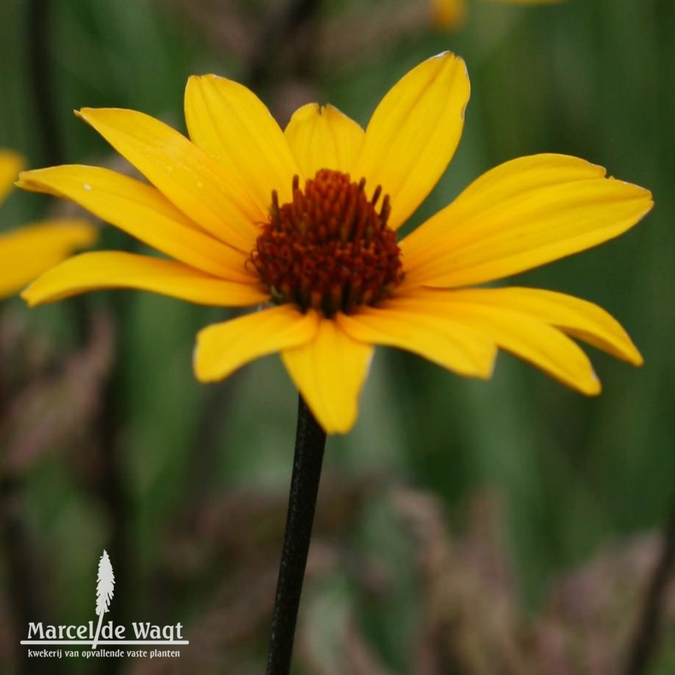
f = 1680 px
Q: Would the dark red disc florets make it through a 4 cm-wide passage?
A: Yep.
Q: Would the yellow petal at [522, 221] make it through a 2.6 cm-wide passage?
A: Yep.
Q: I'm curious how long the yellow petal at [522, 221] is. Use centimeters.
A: Approx. 2.9 cm.
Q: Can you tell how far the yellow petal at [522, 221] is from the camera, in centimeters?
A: Approx. 19.6 cm.
